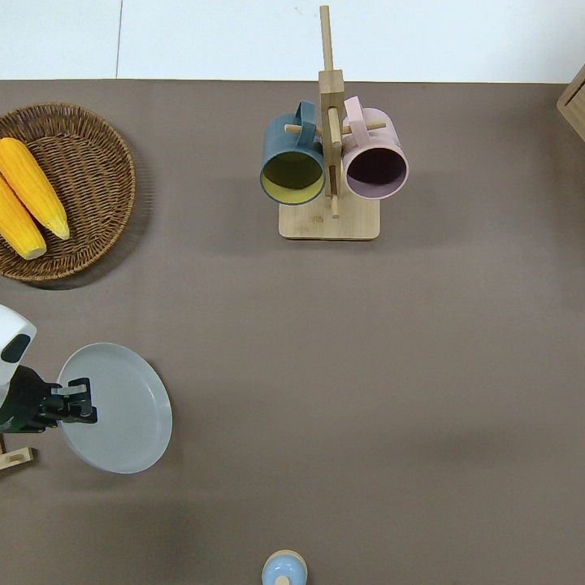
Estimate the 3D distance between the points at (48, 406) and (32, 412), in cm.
3.6
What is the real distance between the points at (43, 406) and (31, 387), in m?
0.04
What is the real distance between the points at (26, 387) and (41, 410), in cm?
5.3
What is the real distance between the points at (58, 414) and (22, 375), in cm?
8.3
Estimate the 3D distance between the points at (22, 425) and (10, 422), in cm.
1.6
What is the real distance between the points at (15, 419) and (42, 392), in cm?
3.9
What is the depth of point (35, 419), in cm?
65.9
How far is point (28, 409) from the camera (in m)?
0.60
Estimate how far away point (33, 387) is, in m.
0.61
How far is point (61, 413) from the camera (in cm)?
66.6
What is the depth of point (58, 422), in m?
0.70
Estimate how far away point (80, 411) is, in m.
0.70
